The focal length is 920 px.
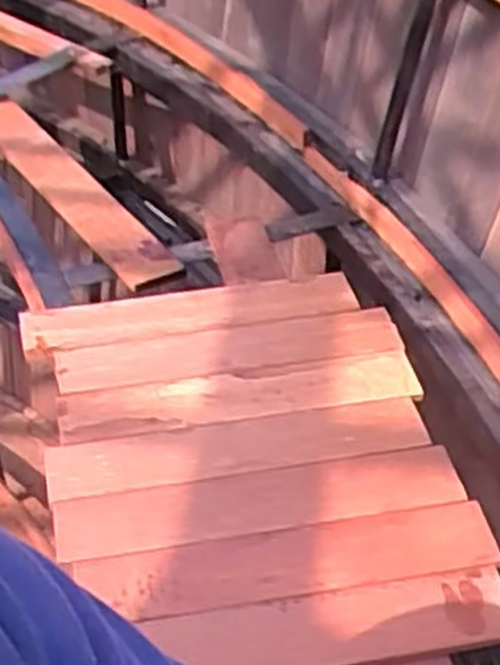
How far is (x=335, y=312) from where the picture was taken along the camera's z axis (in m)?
0.945

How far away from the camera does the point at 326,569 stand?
0.704m

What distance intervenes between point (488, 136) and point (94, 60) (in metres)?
0.669

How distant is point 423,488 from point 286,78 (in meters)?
0.740

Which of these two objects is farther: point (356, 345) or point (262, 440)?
point (356, 345)

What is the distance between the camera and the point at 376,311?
0.951m

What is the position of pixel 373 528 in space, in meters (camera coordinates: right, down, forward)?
(0.101, 0.160, 0.736)

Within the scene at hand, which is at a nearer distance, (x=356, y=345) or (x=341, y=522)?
(x=341, y=522)

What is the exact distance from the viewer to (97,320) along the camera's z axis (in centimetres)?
93.6

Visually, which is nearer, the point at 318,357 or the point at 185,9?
the point at 318,357

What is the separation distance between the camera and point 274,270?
1023 millimetres

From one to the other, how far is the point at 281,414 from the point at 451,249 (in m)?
0.330

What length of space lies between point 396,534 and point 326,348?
0.233 m

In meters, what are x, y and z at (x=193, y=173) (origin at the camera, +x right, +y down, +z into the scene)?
(-0.089, -0.255, 1.547)

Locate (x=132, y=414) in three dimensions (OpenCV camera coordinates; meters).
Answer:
(-0.105, 0.075, 0.835)

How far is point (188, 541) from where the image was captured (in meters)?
0.730

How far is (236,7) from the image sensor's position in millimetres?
1405

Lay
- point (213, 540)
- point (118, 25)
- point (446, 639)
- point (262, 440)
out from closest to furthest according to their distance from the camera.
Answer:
point (446, 639)
point (213, 540)
point (262, 440)
point (118, 25)

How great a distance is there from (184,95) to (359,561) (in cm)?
91.4

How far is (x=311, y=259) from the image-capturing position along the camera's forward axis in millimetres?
1263

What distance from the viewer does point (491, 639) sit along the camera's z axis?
2.154 feet

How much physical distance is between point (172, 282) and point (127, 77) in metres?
0.667

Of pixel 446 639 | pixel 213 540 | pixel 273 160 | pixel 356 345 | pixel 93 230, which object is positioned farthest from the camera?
pixel 273 160
